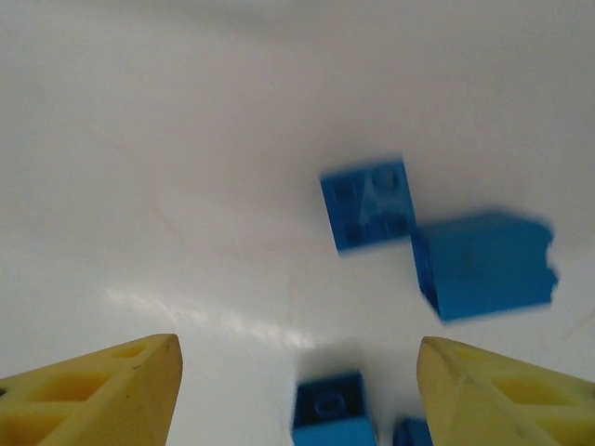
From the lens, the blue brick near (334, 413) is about 6 inches away.
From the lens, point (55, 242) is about 7 inches away.
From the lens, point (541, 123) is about 6 inches away.
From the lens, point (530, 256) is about 5 inches away.
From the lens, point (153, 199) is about 6 inches away.
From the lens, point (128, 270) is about 7 inches away.
